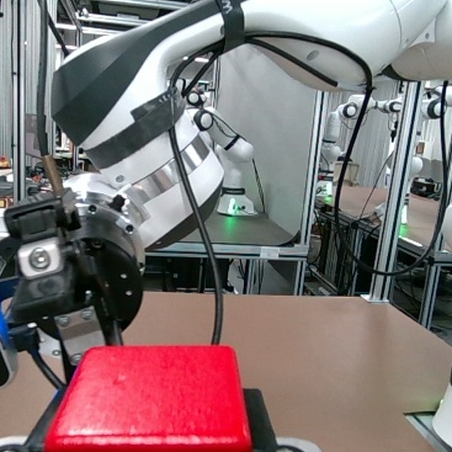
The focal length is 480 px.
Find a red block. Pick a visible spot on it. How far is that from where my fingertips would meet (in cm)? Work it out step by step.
Where the fingertips would meet: at (158, 413), depth ≈ 16.4 cm
Red block: at (148, 442), depth ≈ 12.1 cm
Forward = object depth − fingertip depth = 12.1 − 16.4 = -4.3 cm
Right of the fingertips ≈ 0.0 cm
Down from the fingertips ≈ -0.9 cm
Straight-line distance = √(forward² + right² + down²) = √((-4.3)² + 0.0² + (-0.9)²) = 4.4 cm
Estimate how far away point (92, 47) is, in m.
0.40
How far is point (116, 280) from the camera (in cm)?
34.6
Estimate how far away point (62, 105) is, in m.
0.39
